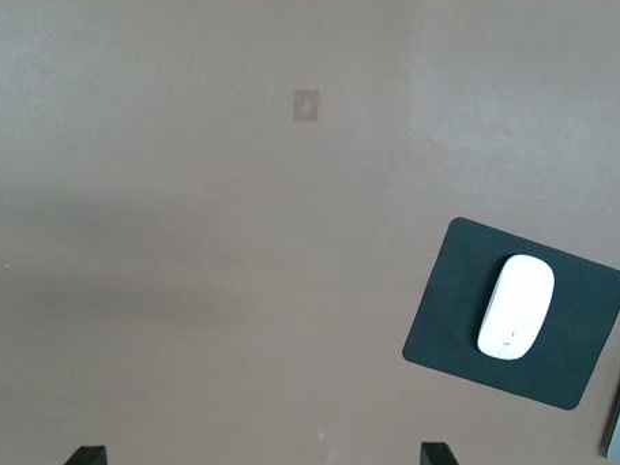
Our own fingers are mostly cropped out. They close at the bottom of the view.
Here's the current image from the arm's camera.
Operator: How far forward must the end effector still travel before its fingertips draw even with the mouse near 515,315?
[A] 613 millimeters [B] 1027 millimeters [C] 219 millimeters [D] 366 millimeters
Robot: [D] 366 millimeters
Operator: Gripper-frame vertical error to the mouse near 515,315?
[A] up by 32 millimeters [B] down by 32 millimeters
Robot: [B] down by 32 millimeters
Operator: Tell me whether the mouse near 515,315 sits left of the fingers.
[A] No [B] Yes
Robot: [A] No
